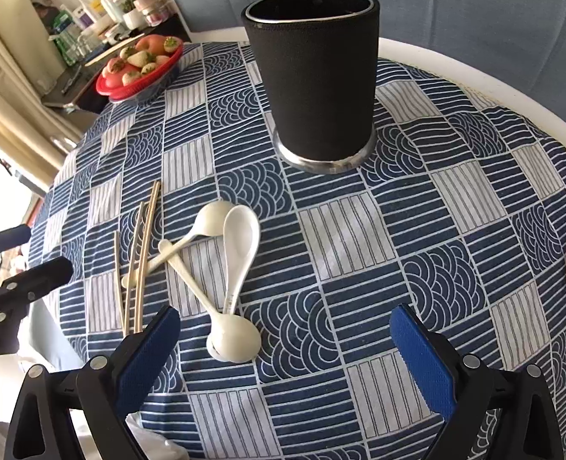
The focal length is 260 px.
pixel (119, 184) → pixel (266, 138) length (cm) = 22
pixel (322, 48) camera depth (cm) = 14
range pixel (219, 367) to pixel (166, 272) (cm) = 11
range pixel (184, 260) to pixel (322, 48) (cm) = 23
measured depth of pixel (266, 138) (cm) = 30
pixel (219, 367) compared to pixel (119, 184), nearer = pixel (219, 367)
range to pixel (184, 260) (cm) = 26
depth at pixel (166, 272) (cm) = 25
